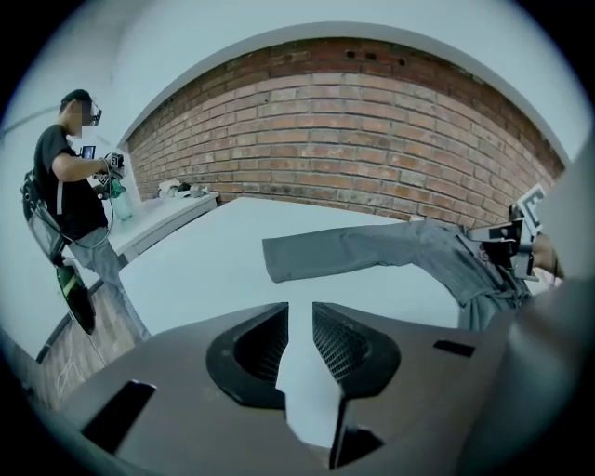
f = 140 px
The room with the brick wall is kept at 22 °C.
how far away is pixel (285, 274) from the camera in this shot
(Unit: cm) Reply in plain English. -> Judging by eye, pixel (285, 274) is 26.2 centimetres from the camera.
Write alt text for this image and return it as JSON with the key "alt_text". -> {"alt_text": "Fisheye view over a gripper's jaws of grey fabric on a white table, with a brick wall behind and a person standing at left."}
Tell me how far into the scene pixel (363, 178) sits, measured from the camera. (Unit: cm) Reply in plain English. -> The image puts pixel (363, 178) at a depth of 51.9 centimetres.
Could you check which is nearer to the camera, the sleeve at (353, 250) or pixel (358, 205)? Reply in plain English. -> Looking at the sleeve at (353, 250) and pixel (358, 205), the camera sits closer to the sleeve at (353, 250).
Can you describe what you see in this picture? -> A wide fisheye view past two dark gripper jaws shows a white table with a grey garment on it, a brick wall behind, and a person in a black cap and dark T-shirt standing on the left holding a device.
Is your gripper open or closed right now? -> Open, with a gap between the jaws
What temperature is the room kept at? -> 22 °C
